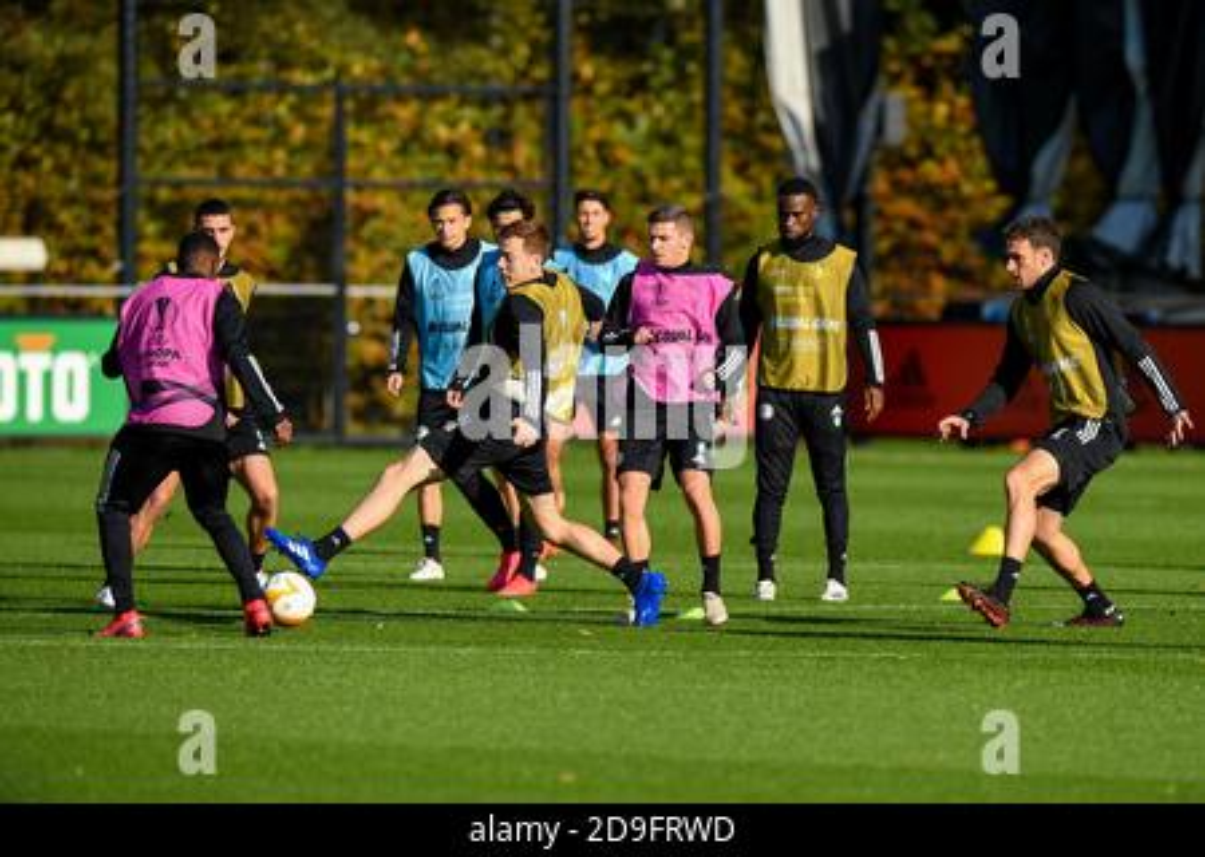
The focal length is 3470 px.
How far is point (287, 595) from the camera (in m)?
16.250
